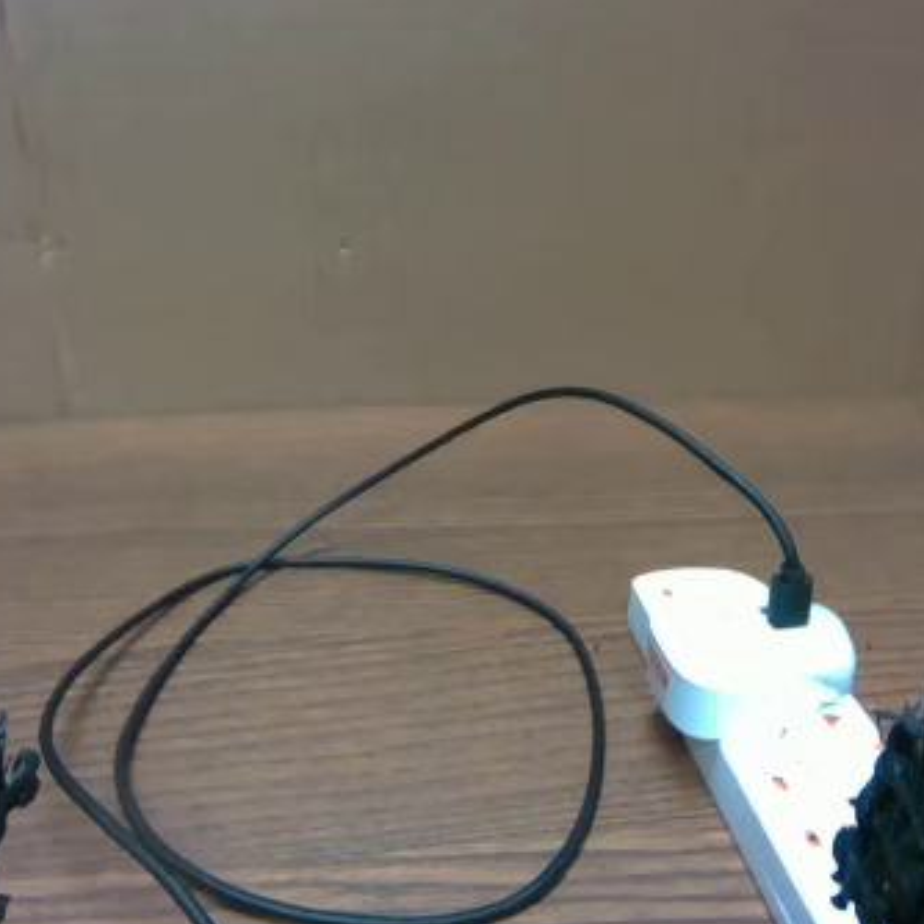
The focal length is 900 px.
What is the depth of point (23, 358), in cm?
60.2
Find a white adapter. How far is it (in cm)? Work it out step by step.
Location: (748, 679)
Opposite edges: (705, 776), (856, 701)
Apparent size = √((856 - 705)² + (776 - 701)²) = 169 px
Real size ≈ 6.0 cm
Depth = focal length × real size / apparent size = 900 × 6.0 / 169 = 32.0 cm
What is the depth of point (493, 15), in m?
0.544
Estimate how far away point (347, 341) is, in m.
0.620
